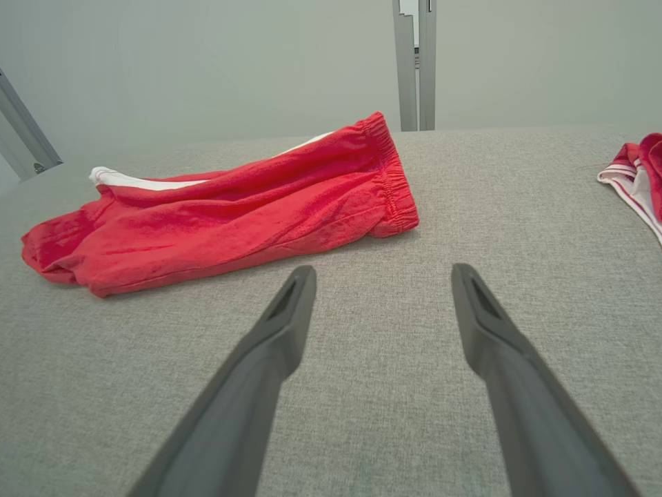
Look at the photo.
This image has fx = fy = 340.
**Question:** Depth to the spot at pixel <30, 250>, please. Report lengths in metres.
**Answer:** 0.295 m

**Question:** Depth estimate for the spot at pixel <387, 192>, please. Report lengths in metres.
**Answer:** 0.242 m

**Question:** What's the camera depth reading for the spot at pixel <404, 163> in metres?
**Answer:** 0.345 m

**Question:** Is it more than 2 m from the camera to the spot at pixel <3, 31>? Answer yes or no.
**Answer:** No

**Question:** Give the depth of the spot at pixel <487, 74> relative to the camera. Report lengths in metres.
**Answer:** 0.614 m

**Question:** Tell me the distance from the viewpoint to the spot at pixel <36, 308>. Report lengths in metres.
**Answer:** 0.283 m

